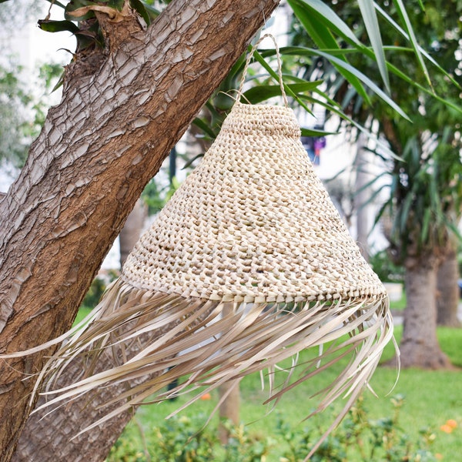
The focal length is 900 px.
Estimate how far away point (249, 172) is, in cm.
133.1
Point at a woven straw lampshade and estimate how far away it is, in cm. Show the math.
Pixel: (239, 274)
Opposite edges: (48, 403), (332, 206)
Size in the image = √((332 - 48)² + (403 - 206)²) = 346 px
Physical size ≈ 48.8 cm
Distance from the camera = focal length · physical size / size in the image = 900 · 48.8 / 346 = 126.9 cm
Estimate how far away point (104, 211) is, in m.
1.356
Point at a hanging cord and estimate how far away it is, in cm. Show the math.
Pixel: (278, 67)
Opposite edges: (259, 38), (286, 106)
Size in the image = √((286 - 259)² + (106 - 38)²) = 73 px
Physical size ≈ 11.2 cm
Distance from the camera = focal length · physical size / size in the image = 900 · 11.2 / 73 = 138.1 cm
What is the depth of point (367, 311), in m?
1.308
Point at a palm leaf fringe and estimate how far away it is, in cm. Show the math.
Pixel: (216, 346)
Opposite edges: (19, 353), (392, 337)
Size in the image = √((392 - 19)² + (353 - 337)²) = 373 px
Physical size ≈ 51.6 cm
Distance from the camera = focal length · physical size / size in the image = 900 · 51.6 / 373 = 124.5 cm
